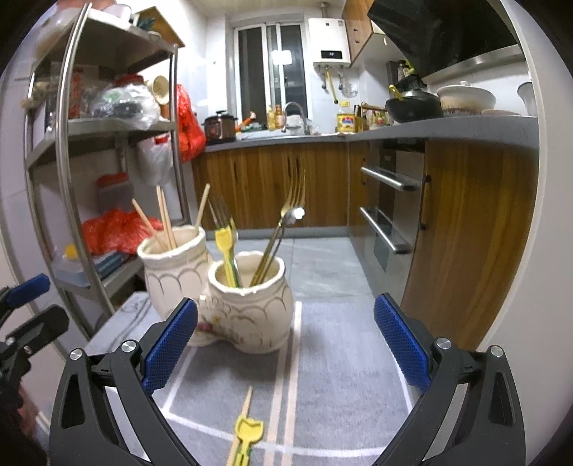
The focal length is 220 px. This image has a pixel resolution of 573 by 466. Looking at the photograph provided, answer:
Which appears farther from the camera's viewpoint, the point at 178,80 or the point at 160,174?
the point at 178,80

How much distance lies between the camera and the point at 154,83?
2.932 ft

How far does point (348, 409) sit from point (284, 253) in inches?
55.67

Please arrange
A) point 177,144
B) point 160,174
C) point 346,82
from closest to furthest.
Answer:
point 177,144 < point 160,174 < point 346,82

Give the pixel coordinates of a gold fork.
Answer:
(276, 231)

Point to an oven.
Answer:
(390, 208)

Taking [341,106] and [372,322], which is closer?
[372,322]

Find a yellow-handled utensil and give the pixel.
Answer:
(247, 437)

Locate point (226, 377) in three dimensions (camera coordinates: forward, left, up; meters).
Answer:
(0.201, 0.066, -0.153)

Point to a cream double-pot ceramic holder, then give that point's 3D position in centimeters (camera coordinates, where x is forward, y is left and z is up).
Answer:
[247,308], at (19.9, 3.7, -6.7)

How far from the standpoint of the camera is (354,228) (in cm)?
150.4

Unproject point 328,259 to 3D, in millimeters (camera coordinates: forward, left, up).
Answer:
(1446, -278, -149)

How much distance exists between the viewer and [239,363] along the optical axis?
8.66 inches

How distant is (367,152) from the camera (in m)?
1.029

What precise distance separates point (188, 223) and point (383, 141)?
911mm

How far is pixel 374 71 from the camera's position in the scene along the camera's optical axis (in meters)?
1.433

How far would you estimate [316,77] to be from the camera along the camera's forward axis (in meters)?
1.718

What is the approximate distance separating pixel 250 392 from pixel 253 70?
253.7 centimetres

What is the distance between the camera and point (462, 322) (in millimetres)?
324

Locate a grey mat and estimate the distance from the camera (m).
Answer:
[332, 376], 0.197 m

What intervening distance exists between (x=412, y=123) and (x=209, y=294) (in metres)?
0.607

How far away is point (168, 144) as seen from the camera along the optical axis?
912mm

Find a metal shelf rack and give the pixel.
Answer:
[72, 151]
